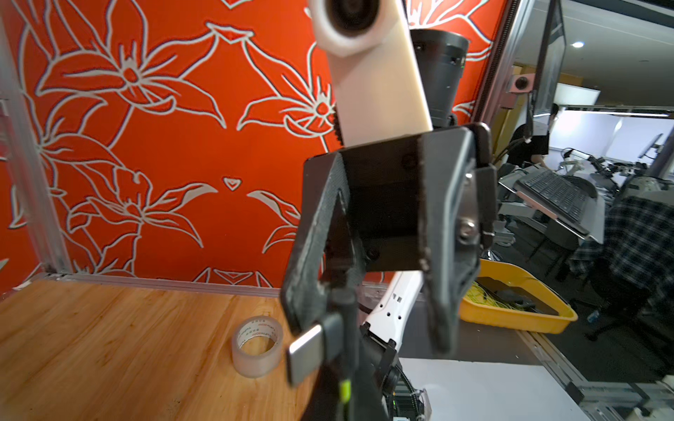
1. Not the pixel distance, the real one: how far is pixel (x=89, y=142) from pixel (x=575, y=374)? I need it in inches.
roughly 48.7 inches
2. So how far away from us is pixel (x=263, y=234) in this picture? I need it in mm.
roughly 657 millimeters
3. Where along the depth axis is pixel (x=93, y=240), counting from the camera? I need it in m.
roughly 0.623 meters
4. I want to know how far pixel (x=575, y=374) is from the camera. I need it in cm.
roughly 55.4 centimeters
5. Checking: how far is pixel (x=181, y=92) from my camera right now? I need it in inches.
roughly 20.4 inches
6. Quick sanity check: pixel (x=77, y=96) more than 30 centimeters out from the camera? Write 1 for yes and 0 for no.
1
